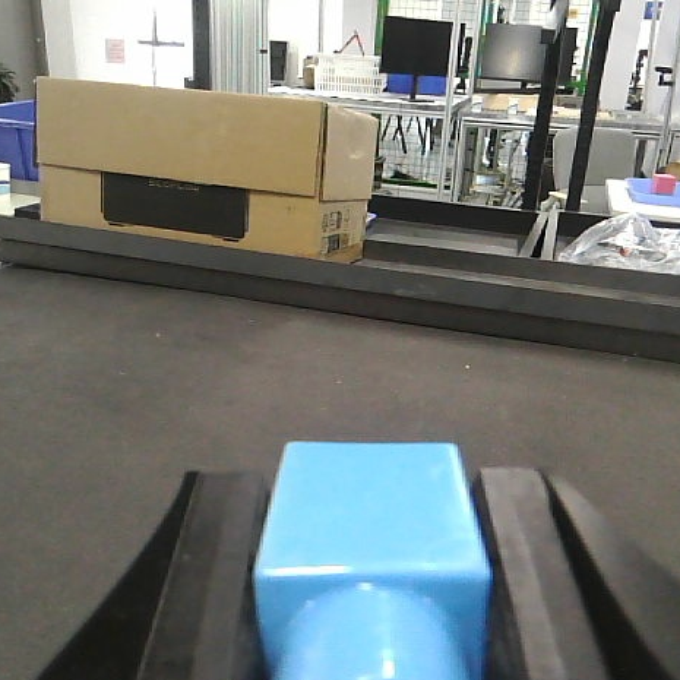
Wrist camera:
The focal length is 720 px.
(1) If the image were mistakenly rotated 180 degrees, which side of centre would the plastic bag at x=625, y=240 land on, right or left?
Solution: left
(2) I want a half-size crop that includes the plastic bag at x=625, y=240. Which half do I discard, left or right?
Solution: left
